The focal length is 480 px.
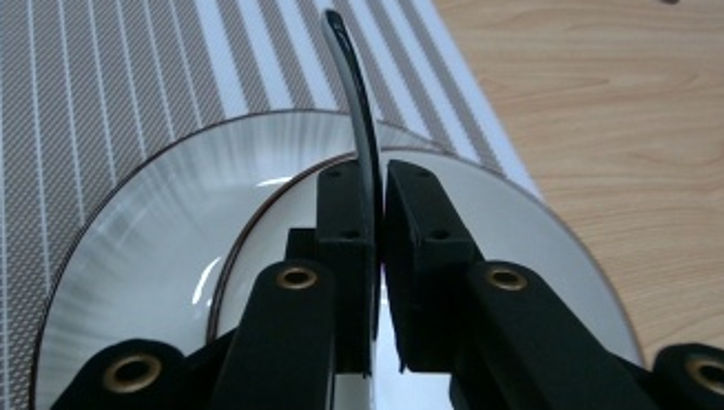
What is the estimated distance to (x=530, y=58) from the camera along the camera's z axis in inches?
12.29

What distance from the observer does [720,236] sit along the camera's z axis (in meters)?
0.292

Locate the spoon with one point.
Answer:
[353, 87]

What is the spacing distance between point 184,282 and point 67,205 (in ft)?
0.180

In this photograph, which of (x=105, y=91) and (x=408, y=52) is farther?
(x=408, y=52)

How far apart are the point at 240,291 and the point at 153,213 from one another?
74 mm

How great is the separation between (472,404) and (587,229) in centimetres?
20.9

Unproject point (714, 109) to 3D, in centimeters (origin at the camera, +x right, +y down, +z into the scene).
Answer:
(25.1, -6.9, 35.8)

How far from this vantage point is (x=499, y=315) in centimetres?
6.7

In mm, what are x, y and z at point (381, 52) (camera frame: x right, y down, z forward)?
(11, -86, 267)

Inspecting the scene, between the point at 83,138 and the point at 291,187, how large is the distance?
0.422ft

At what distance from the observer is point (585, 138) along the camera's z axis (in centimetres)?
29.2

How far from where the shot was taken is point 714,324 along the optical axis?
0.256m

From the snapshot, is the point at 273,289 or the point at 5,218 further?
the point at 5,218

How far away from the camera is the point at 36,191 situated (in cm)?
16.8

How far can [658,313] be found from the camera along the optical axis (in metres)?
0.247

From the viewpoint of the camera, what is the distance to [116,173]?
0.597 feet

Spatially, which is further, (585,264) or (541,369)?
(585,264)
